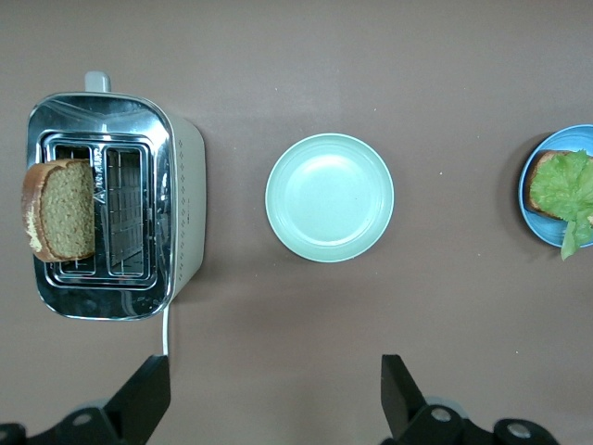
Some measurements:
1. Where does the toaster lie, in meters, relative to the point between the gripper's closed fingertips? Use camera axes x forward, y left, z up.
(0.215, 0.153, 0.138)
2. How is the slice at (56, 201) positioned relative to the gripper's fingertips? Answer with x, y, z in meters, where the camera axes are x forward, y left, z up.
(0.186, 0.228, 0.087)
